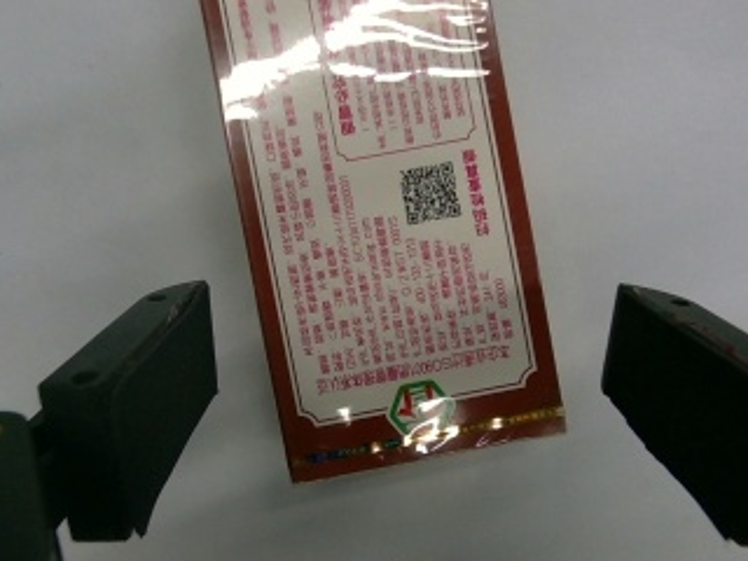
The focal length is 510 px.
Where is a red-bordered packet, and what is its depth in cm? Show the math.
Position in the image: (382, 220)
Edges: (247, 242), (523, 190)
Apparent span = sqrt((523 - 247)^2 + (242 - 190)^2) = 281 px
Actual span: about 5.9 cm
Distance from the camera = focal length * actual span / apparent span = 510 * 5.9 / 281 = 10.7 cm
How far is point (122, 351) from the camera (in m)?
0.070
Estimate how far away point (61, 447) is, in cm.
6.4
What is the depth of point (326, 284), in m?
0.106
